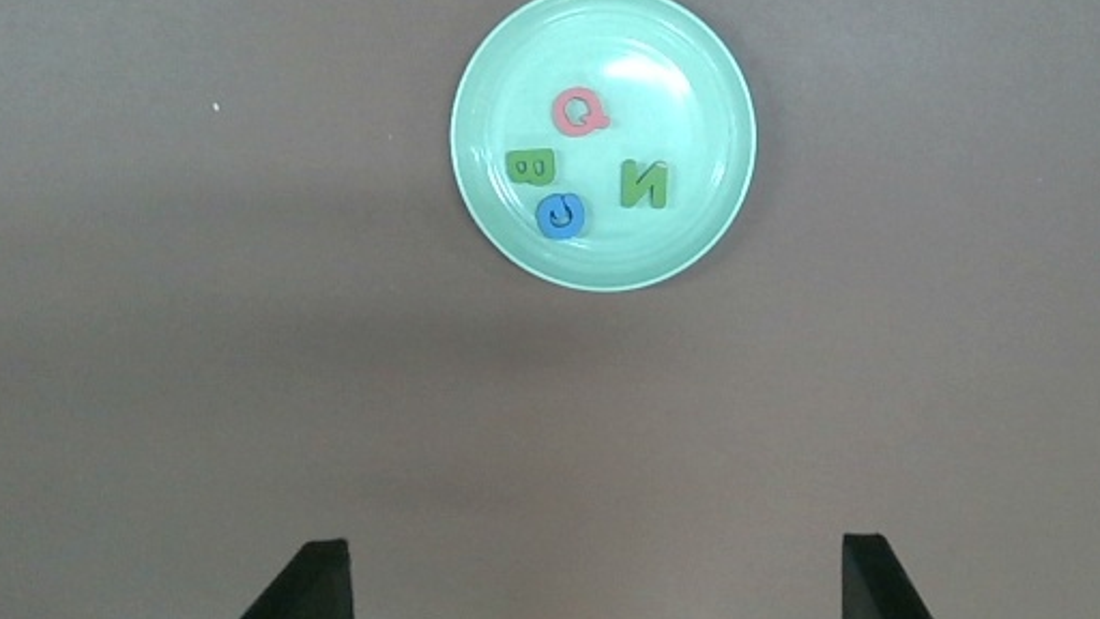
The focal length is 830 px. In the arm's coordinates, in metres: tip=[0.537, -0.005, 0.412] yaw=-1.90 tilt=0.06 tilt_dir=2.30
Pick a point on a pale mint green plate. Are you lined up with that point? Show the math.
Pale mint green plate: pixel (682, 72)
Spot straight below the gripper: (647, 236)
Gap right in the picture ≈ 0.024 m
Gap up in the picture ≈ 0.110 m
Picture right, in the arm's axes = (cos(yaw), sin(yaw)) = (cos(-1.90), sin(-1.90)) = (-0.323, -0.946)
Picture up, in the arm's axes = (-sin(yaw), cos(yaw)) = (0.946, -0.323)
Move = gap right × picture right + gap up × picture up = 0.024 × (-0.323, -0.946) + 0.110 × (0.946, -0.323) = (0.096, -0.058) m
Goal = tip + move = (0.537, -0.005) + (0.096, -0.058) = (0.633, -0.063) m
Distance to move = √(0.096² + (-0.058)²) = 0.112 m
Lined up (within 0.02 m)? 0.112 ≥ 0.02, so no
